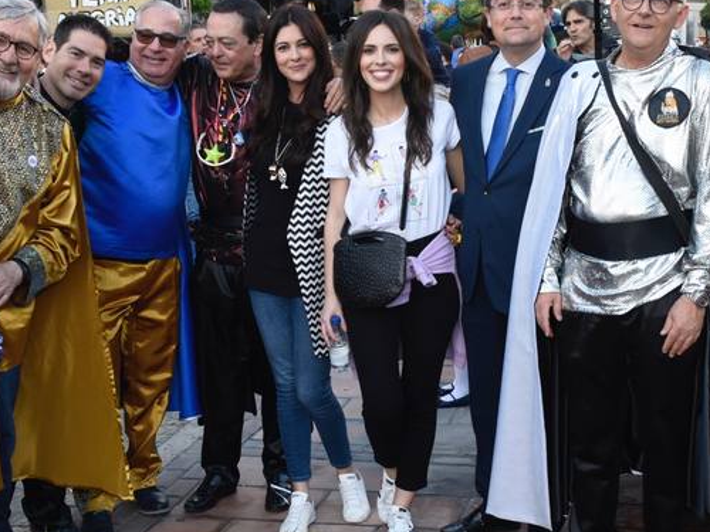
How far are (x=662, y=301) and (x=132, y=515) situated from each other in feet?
7.60

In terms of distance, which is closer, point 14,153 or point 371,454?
point 14,153

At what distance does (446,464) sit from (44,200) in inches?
82.3

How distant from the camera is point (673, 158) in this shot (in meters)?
3.63

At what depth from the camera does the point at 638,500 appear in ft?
16.2

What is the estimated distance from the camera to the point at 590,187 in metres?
3.76

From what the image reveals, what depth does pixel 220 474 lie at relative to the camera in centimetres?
504

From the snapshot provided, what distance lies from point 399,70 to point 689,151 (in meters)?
1.04

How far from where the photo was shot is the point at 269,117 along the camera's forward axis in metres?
4.50

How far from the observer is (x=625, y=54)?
378 centimetres

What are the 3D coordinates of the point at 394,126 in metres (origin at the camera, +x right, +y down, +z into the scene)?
(0.13, -0.47, 4.27)

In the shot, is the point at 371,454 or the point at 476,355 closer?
the point at 476,355

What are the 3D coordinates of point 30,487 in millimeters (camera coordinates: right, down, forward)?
(-1183, 808, 4617)

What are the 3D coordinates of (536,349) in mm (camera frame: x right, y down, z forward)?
(586, 271, 4090)

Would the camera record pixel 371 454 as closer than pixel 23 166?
No

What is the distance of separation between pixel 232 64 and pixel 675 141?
5.66ft

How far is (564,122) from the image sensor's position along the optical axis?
12.7 ft

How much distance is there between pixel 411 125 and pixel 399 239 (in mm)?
389

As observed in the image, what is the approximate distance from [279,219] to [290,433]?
0.80 metres

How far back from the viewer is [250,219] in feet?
15.1

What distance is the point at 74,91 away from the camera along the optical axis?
451 cm
